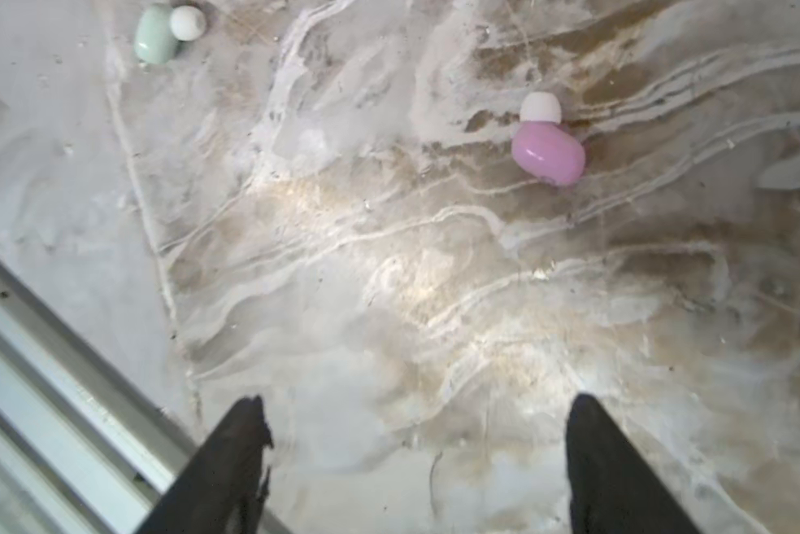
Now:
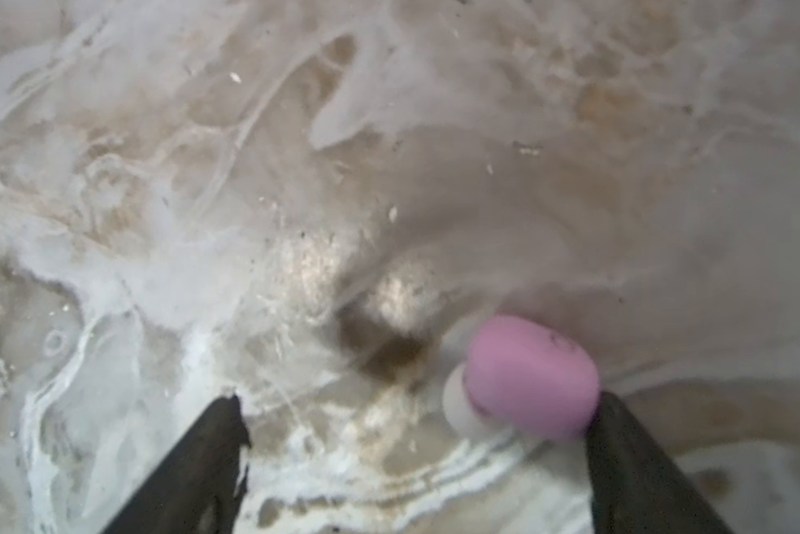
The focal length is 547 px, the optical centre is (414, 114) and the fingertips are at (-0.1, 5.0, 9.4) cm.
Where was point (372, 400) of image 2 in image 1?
[592, 48]
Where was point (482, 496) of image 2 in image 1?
[649, 124]
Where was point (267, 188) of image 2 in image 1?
out of view
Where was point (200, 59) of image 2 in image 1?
out of view
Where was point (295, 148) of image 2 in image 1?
out of view
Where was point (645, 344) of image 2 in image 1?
[798, 36]
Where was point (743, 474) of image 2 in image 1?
out of view
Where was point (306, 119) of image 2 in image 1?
out of view
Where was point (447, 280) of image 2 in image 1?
out of view
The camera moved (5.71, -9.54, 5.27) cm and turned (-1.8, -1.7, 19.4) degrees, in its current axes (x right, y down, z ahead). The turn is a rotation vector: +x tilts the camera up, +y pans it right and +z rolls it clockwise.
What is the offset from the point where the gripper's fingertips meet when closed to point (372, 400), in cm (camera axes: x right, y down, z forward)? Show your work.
In image 1: (592, 48)
Lens distortion: small
Without the rotation = (592, 48) rotated by (1.8, 1.7, -19.4) degrees = (575, -29)
Parallax in y = -29 - 400 = -429 px
Pixels from centre = -29 - 114 = -143 px
Depth = (focal length · move down - pixels from centre · move ahead) / parallax = (547 · (-9.54) - (-143) · 5.27) / (-429) = (-5218.38 - (-753.61)) / (-429) = -4464.77 / (-429) = 10.4 cm
Right of the camera ≈ -0.8 cm
Down from the camera ≈ 5.1 cm
Offset = (right, down, depth) - fingertips = (-0.8, 5.1, 10.4) - (-0.1, 5.0, 9.4) = (-0.7, 0.1, 1.0) cm
If I closed now, would that point be between the fingertips? maybe
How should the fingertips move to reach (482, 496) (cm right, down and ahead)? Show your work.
In image 1: (649, 124)
Lens distortion: small
Without the rotation = (649, 124) rotated by (1.8, 1.7, -19.4) degrees = (656, 25)
Parallax in y = 25 - 496 = -471 px
Pixels from centre = 25 - 114 = -89 px
Depth = (focal length · move down - pixels from centre · move ahead) / parallax = (547 · (-9.54) - (-89) · 5.27) / (-471) = (-5218.38 - (-469.03)) / (-471) = -4749.35 / (-471) = 10.1 cm
Right of the camera ≈ 1.3 cm
Down from the camera ≈ 6.6 cm
Offset = (right, down, depth) - fingertips = (1.3, 6.6, 10.1) - (-0.1, 5.0, 9.4) = (1.4, 1.6, 0.7) cm
If I closed now, would that point be between the fingertips? maybe
